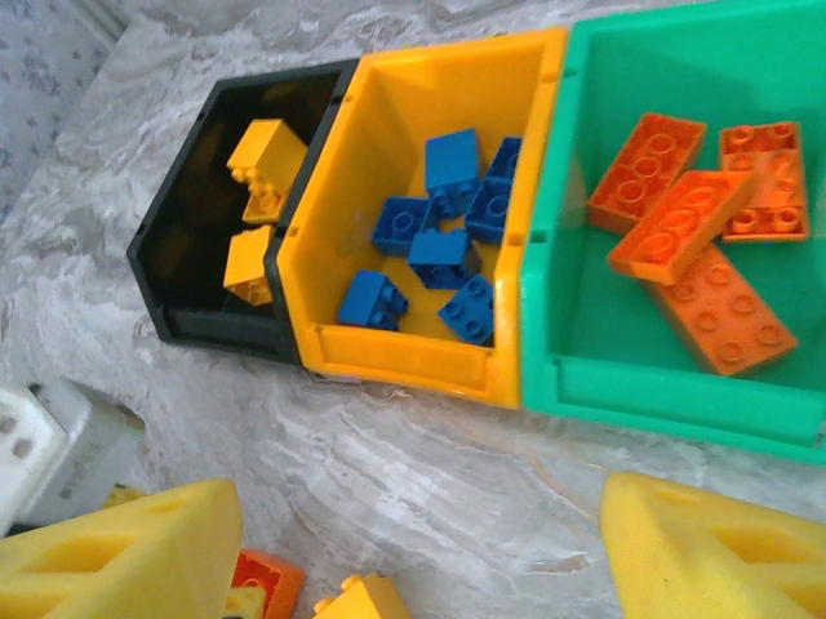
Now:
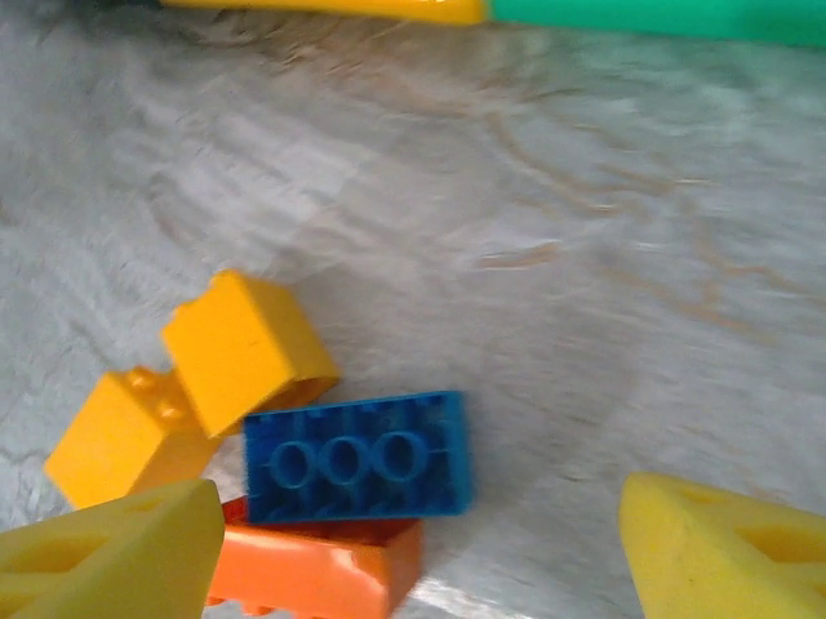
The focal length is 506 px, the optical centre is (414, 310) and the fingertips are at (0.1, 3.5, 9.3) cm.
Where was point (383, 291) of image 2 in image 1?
[461, 585]
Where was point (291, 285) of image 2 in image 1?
[392, 575]
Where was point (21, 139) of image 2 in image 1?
[191, 440]
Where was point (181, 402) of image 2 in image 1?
out of view
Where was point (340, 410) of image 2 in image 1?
out of view
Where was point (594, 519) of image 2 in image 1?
out of view
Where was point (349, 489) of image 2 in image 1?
out of view
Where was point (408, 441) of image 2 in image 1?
out of view
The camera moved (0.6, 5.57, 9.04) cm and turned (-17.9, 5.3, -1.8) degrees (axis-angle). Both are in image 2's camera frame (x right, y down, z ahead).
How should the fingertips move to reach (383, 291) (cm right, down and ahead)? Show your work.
Same point in image 1: (461, 585)
Lens distortion: small
With the camera's turn undone = (461, 585) rotated by (17.9, -5.3, 1.8) degrees = (406, 405)
Parallax in y = 405 - 291 = 114 px
Pixels from centre = 405 - 310 = 95 px
Depth = (focal length * move down - pixels from centre * move ahead) / parallax = (506 * 5.57 - 95 * 9.04) / 114 = (2818.42 - 858.8) / 114 = 1959.62 / 114 = 17.2 cm
Right of the camera = (x - centre x) * depth / focal length = (383 - 414) * 17.2 / 506 = -1.1 cm
Down from the camera = (y - centre y) * depth / focal length = (291 - 310) * 17.2 / 506 = -0.6 cm
Offset = (right, down, depth) - fingertips = (-1.1, -0.6, 17.2) - (0.1, 3.5, 9.3) = (-1.2, -4.1, 7.9) cm
Between the fingers? no
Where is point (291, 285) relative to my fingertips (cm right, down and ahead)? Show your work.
Same point in image 1: (392, 575)
Lens distortion: small
With the camera's turn undone = (392, 575) rotated by (17.9, -5.3, 1.8) degrees = (344, 397)
Parallax in y = 397 - 285 = 112 px
Pixels from centre = 397 - 310 = 87 px
Depth = (focal length * move down - pixels from centre * move ahead) / parallax = (506 * 5.57 - 87 * 9.04) / 112 = (2818.42 - 786.48) / 112 = 2031.94 / 112 = 18.1 cm
Right of the camera = (x - centre x) * depth / focal length = (291 - 414) * 18.1 / 506 = -4.4 cm
Down from the camera = (y - centre y) * depth / focal length = (285 - 310) * 18.1 / 506 = -0.9 cm
Offset = (right, down, depth) - fingertips = (-4.4, -0.9, 18.1) - (0.1, 3.5, 9.3) = (-4.5, -4.4, 8.8) cm
Between the fingers? no
